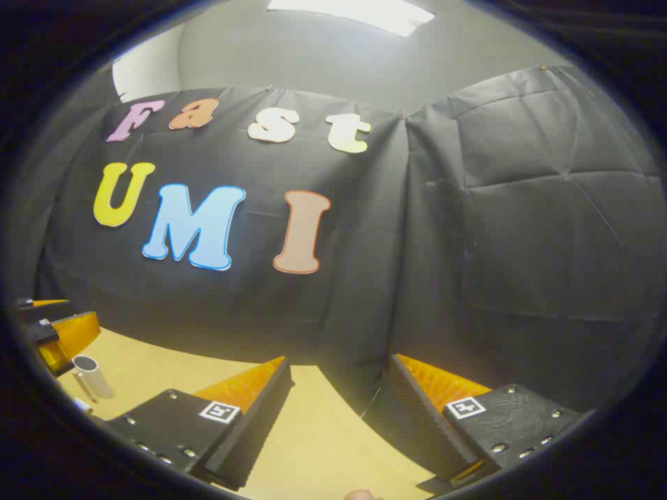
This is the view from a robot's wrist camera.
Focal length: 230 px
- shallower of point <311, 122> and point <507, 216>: point <507, 216>
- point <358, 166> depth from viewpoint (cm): 87.3
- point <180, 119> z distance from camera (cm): 65.6
